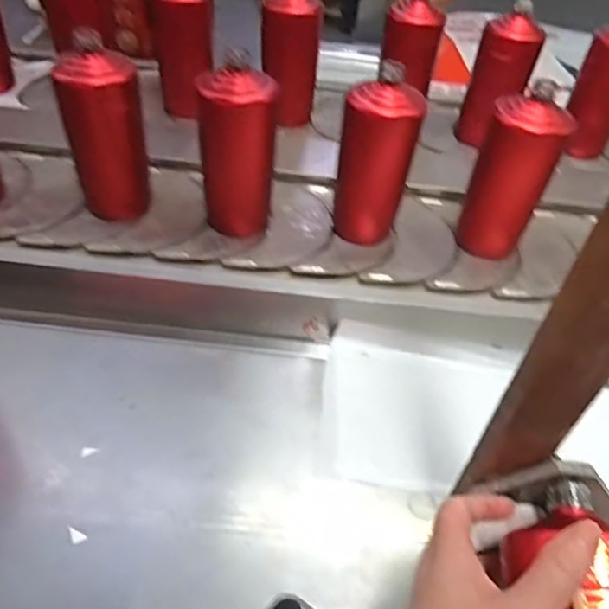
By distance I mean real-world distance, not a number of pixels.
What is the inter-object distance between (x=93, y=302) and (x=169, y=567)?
295mm

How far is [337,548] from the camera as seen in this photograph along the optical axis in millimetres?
411

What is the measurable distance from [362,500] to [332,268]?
25.8 centimetres

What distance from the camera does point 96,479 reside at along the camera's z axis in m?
0.441

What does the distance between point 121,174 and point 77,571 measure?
391 mm

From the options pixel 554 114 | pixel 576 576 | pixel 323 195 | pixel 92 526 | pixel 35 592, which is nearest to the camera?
pixel 576 576

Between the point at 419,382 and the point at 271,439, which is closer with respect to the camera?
the point at 271,439

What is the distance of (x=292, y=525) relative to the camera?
420 mm

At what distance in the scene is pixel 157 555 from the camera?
395 mm

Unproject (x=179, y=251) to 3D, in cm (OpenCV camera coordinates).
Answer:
(-13.9, -5.9, 60.5)

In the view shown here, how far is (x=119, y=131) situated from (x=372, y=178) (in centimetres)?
27.4

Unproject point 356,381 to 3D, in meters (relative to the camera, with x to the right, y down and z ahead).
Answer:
(0.052, 0.077, 0.538)

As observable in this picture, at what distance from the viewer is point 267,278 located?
0.584 m

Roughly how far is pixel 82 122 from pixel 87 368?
250 millimetres

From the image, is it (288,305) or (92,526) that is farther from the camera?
(288,305)

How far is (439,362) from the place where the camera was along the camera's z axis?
1.858ft

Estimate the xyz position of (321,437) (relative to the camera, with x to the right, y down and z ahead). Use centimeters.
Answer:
(1.5, 11.9, 48.7)

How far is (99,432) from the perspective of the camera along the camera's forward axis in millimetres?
476

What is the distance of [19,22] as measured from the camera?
1.261m

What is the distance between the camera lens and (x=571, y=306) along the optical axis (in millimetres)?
260

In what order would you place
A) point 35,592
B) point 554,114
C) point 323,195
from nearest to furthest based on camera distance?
1. point 35,592
2. point 554,114
3. point 323,195

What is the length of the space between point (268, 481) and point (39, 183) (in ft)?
1.573

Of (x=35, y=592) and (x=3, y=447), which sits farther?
(x=3, y=447)
